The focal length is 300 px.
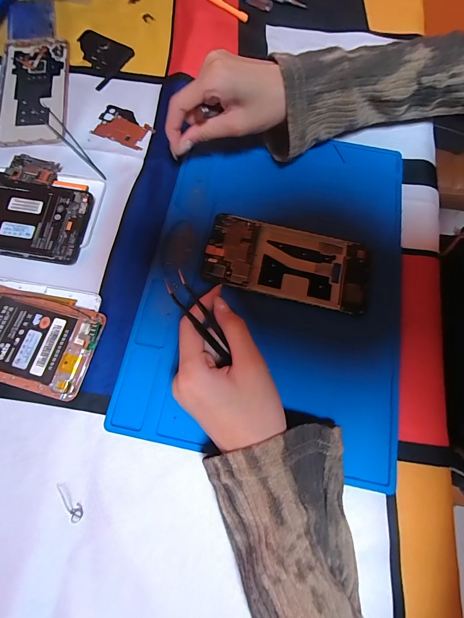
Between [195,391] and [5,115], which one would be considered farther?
[5,115]

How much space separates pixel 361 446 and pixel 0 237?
36.0 centimetres

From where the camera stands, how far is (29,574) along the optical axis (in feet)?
0.756

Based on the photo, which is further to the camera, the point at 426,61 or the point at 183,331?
the point at 426,61

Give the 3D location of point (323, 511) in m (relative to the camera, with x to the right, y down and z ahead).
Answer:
(0.062, 0.136, 0.224)

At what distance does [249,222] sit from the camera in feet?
0.928

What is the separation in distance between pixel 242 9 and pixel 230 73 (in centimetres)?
24.4

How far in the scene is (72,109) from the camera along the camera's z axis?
0.999 ft

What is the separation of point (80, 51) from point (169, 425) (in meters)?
0.434

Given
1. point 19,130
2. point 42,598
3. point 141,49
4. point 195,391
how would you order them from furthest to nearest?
point 141,49
point 19,130
point 42,598
point 195,391

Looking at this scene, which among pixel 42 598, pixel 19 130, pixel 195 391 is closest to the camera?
pixel 195 391

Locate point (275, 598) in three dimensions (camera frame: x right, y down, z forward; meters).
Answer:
(0.025, 0.164, 0.194)

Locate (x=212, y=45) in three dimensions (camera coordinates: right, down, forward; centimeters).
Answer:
(-2.4, -33.0, 33.6)

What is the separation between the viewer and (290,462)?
0.672 feet

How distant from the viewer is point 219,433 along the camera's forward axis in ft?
0.684

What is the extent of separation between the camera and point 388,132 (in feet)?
1.051

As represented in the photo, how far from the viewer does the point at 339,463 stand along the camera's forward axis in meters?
0.239

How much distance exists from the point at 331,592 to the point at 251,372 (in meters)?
0.128

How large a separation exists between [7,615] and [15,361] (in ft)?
0.544

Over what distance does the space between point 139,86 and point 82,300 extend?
259mm

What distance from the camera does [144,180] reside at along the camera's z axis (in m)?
0.294

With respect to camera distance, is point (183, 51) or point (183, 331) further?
point (183, 51)

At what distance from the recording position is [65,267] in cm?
27.1
